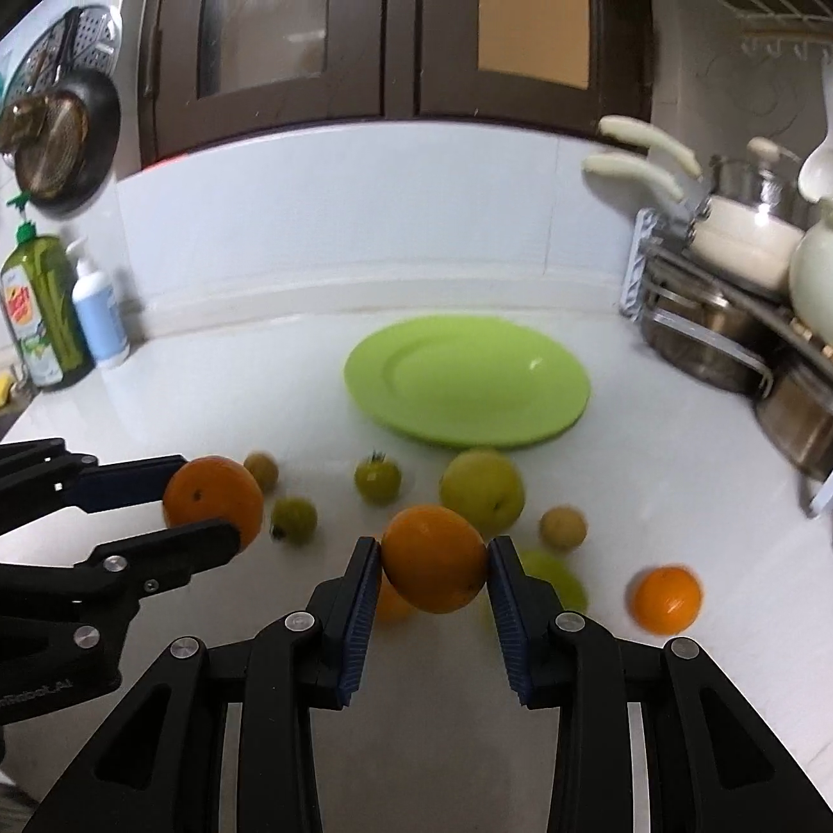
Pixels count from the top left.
width across the green tomato (mm) ... 31
depth of the orange (mm) ... 164
the yellow-green apple z-depth (mm) ... 213
the empty green plate or the green tomato farther away ... empty green plate
